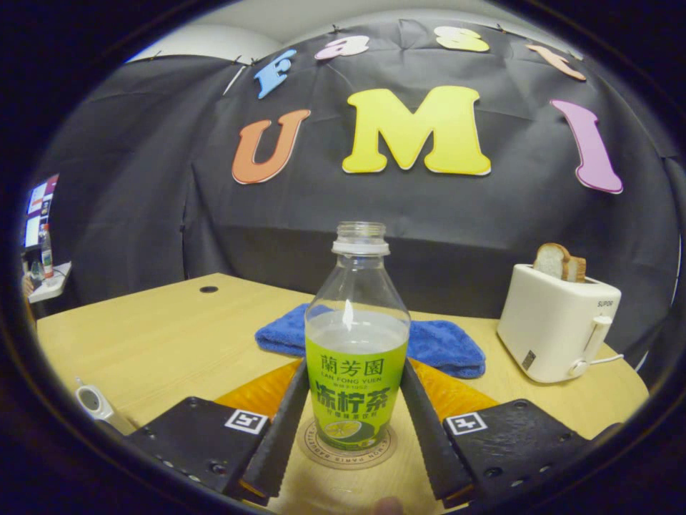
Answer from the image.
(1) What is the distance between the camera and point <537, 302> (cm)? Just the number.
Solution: 24.1
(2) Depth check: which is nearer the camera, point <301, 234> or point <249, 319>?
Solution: point <249, 319>
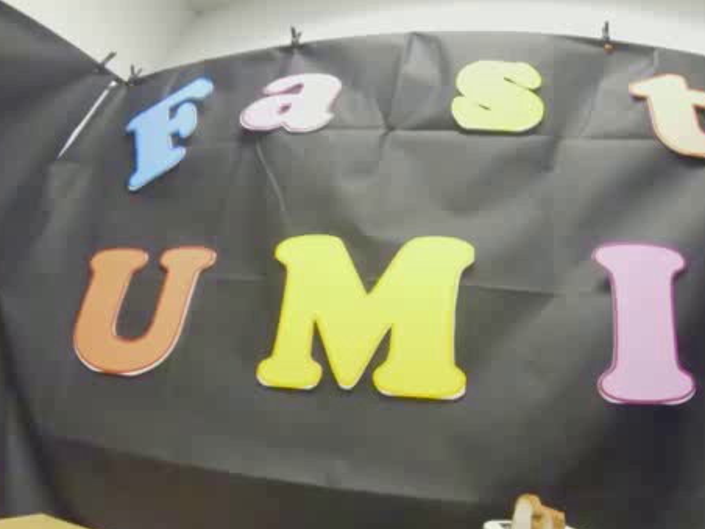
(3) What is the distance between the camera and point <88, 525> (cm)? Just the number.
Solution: 78.5
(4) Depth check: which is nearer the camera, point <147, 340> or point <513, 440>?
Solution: point <513, 440>
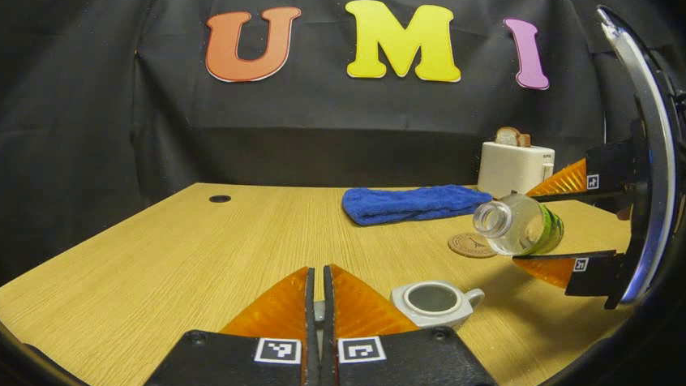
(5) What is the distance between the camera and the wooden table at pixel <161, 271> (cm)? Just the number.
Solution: 25.2
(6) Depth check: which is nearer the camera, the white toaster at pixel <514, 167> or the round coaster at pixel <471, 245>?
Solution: round coaster
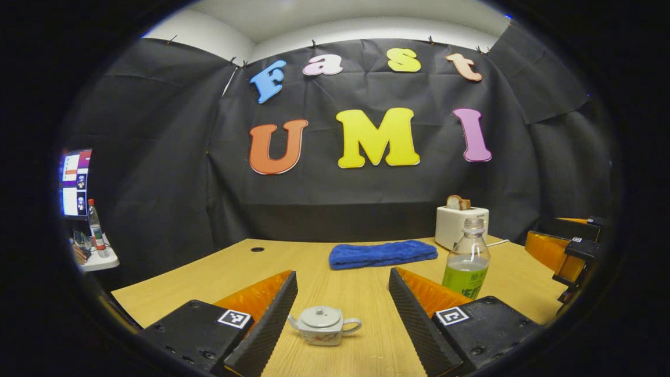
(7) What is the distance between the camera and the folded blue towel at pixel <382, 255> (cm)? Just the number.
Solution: 45.7
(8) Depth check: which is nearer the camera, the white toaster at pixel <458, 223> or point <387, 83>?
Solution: white toaster at pixel <458, 223>
